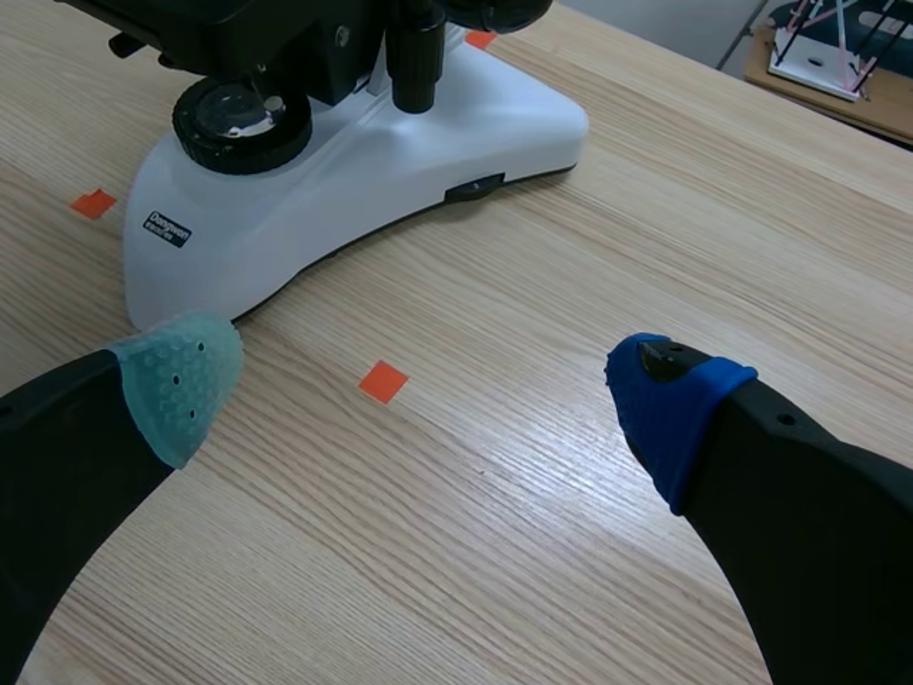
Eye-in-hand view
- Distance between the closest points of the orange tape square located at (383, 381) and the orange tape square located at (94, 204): 0.20 metres
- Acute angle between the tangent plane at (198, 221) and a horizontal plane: 23 deg
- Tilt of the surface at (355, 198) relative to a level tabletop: 82 deg
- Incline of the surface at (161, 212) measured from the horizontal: 20 deg
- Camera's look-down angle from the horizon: 61 deg
